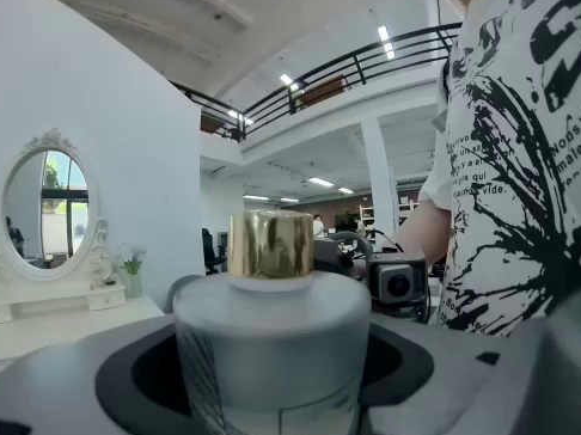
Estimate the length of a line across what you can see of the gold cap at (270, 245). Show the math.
True size ≈ 2.6 cm
Edge pixels: (270, 210), (270, 279)
Size in pixels = 279 − 210 = 69 px
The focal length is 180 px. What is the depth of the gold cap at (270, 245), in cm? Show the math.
Distance from the camera = focal length × true size / size in pixels = 180 × 2.6 / 69 = 6.8 cm
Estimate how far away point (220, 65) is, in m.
3.421
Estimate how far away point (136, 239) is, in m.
0.834
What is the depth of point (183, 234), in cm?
107.4
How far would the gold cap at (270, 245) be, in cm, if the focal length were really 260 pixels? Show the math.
Distance from the camera = focal length × true size / size in pixels = 260 × 2.6 / 69 = 9.8 cm
